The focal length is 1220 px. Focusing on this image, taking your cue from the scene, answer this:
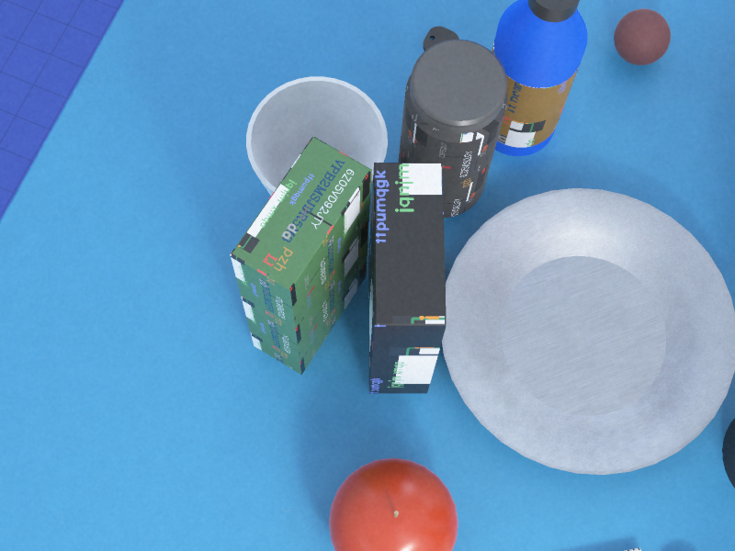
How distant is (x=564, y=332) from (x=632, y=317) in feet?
0.157

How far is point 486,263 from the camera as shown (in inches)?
32.23

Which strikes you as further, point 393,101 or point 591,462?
point 393,101

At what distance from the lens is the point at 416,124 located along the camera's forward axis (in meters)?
0.727

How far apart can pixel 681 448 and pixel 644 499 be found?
42 mm

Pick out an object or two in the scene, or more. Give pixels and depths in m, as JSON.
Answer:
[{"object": "box", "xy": [305, 254], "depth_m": 0.641}, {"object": "plate", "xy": [589, 331], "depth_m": 0.816}]

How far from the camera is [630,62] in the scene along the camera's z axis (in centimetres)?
87.3

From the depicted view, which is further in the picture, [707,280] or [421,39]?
[421,39]

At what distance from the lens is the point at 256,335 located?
77.9cm

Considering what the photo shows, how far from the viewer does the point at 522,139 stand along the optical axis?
83.4 centimetres

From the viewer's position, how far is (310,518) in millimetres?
777

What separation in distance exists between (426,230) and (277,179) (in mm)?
202

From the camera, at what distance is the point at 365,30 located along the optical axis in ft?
2.924

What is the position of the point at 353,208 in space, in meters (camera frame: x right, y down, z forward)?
(-0.008, -0.037, 0.669)

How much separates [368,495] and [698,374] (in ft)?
0.788

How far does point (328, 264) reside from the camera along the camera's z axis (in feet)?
2.259

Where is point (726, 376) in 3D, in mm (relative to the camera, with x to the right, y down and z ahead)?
(232, 65, 788)

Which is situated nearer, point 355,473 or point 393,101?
point 355,473
